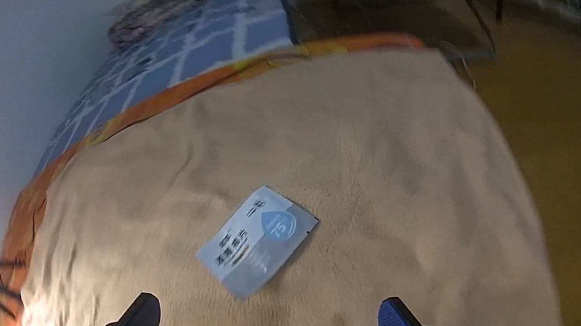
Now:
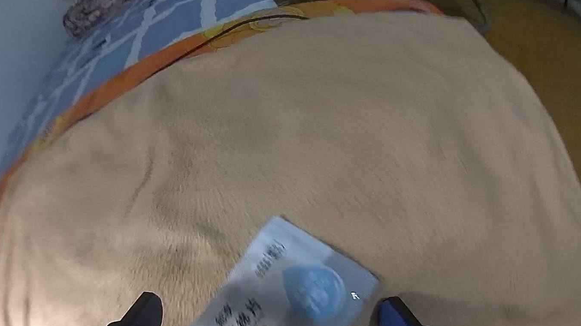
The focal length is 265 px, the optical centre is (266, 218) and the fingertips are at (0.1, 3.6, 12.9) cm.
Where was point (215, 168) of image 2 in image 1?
[232, 159]
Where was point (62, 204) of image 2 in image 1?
[116, 182]
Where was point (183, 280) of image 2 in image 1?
[203, 221]
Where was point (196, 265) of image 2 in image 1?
[213, 212]
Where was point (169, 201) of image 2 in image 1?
[200, 177]
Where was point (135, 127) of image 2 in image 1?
[180, 131]
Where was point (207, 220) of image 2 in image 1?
[224, 188]
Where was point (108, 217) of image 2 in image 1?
[156, 188]
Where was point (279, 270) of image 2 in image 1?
[259, 213]
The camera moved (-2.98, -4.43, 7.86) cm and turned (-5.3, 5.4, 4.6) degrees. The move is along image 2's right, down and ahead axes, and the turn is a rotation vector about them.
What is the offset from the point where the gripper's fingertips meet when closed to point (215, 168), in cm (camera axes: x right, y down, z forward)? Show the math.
In image 1: (232, 159)
Lens distortion: too large to triangulate
Depth ≈ 15.2 cm
Right of the camera = (x - centre x) * depth / focal length = (215 - 266) * 15.2 / 265 = -2.9 cm
Down from the camera = (y - centre y) * depth / focal length = (168 - 218) * 15.2 / 265 = -2.9 cm
From the fingertips = (right, down, depth) - fingertips = (-2.9, -2.9, 15.2) - (0.1, 3.6, 12.9) = (-3.0, -6.5, 2.3) cm
Would closing now pinch that exact spot? no
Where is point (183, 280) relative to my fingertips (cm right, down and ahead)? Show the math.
In image 1: (203, 221)
Lens distortion: small
With the camera's turn undone = (203, 221) rotated by (5.3, -5.4, -4.6) degrees = (175, 202)
Shift in y = 202 - 280 = -78 px
Pixels from centre = 202 - 218 = -16 px
Depth = (focal length * move down - pixels from centre * move ahead) / shift = (265 * (-4.43) - (-16) * 7.86) / (-78) = (-1173.95 - (-125.76)) / (-78) = -1048.19 / (-78) = 13.4 cm
Right of the camera ≈ -4.5 cm
Down from the camera ≈ 3.3 cm
From the fingertips = (right, down, depth) - fingertips = (-4.5, 3.3, 13.4) - (0.1, 3.6, 12.9) = (-4.6, -0.3, 0.5) cm
Would closing now pinch that exact spot? maybe
